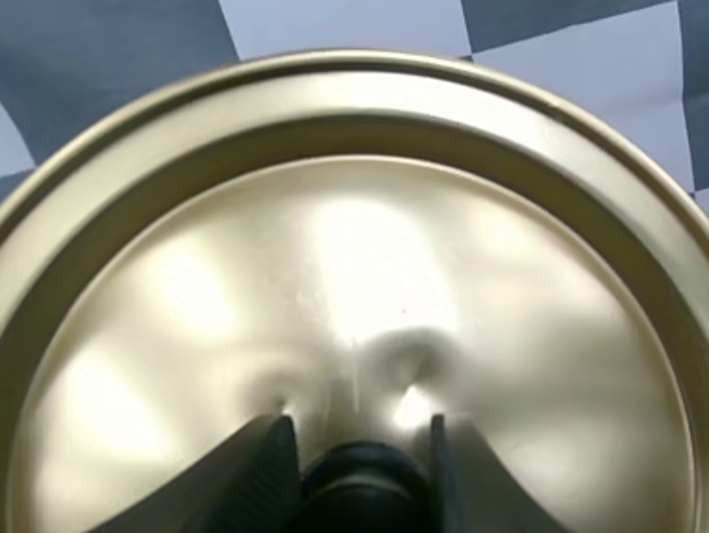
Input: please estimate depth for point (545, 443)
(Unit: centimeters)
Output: Estimated at 14.9 cm.
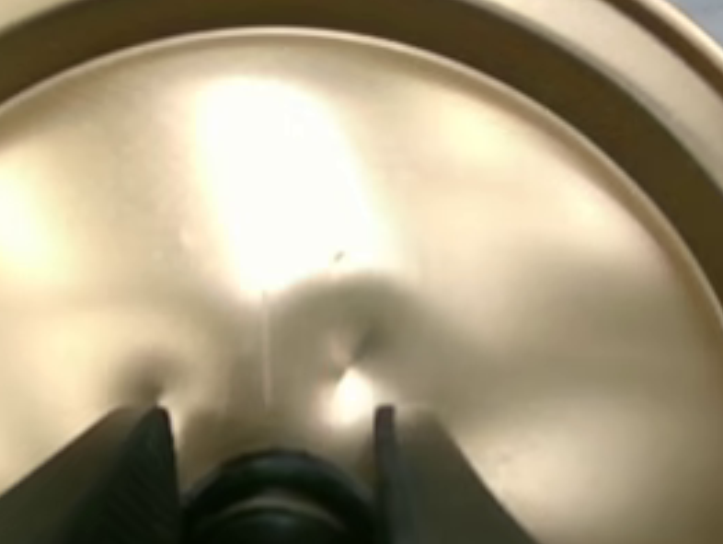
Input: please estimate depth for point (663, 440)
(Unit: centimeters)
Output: Estimated at 15.7 cm.
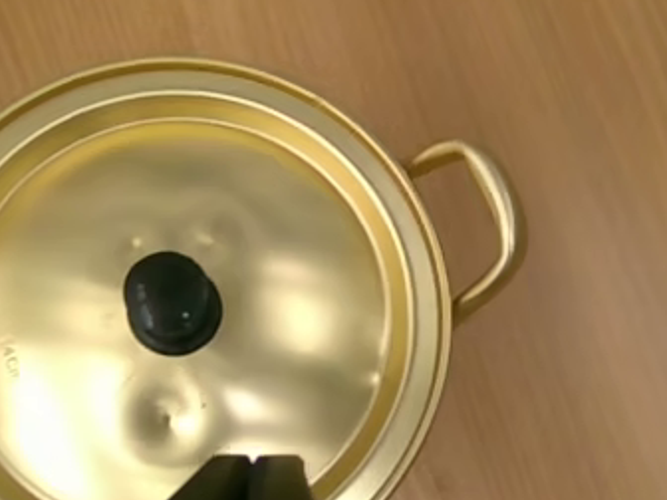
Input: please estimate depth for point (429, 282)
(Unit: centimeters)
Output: Estimated at 24.5 cm.
